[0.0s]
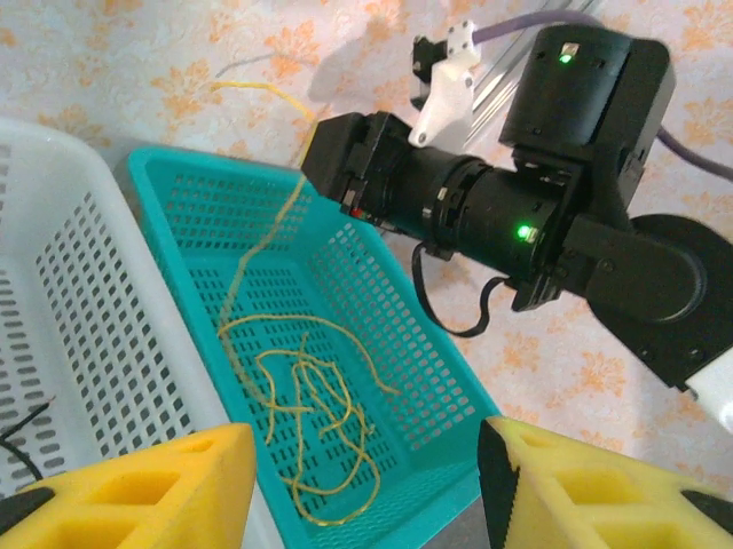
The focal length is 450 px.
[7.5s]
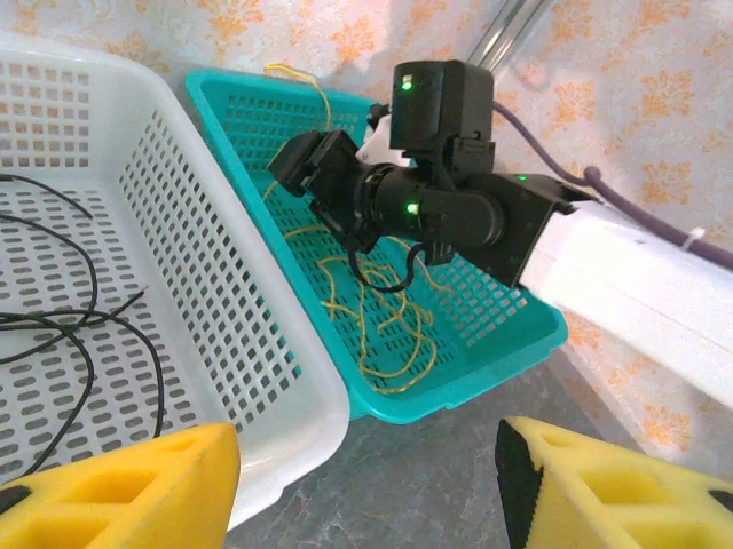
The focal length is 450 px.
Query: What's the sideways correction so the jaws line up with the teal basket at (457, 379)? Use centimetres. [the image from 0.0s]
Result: 8.8 cm right
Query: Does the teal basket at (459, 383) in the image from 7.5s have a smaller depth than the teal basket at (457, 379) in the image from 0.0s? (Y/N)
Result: Y
